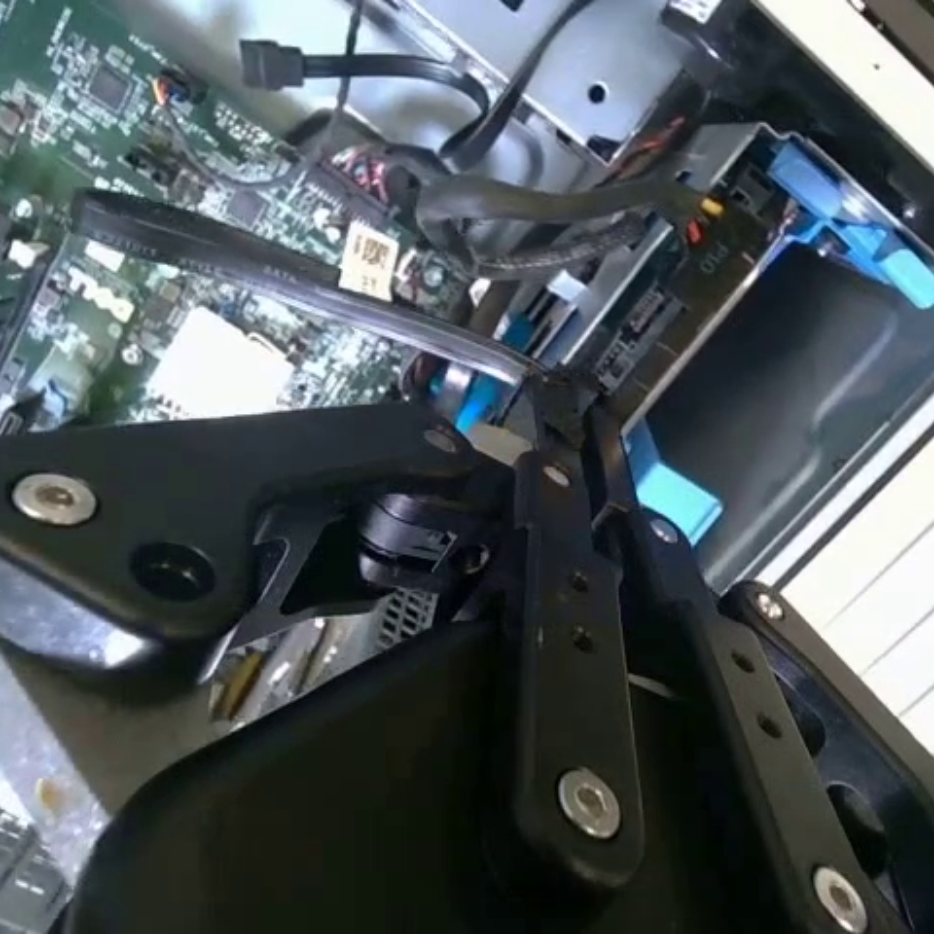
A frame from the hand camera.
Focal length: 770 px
Side to side, the width of the connector is about 1.9 cm.
In camera coordinates, the motherboard has a depth of 30.6 cm.
By my estimate, the connector is 24.4 cm from the camera.
The motherboard at (49,329) lies at a distance from the connector at (271,67) of about 14.6 cm.
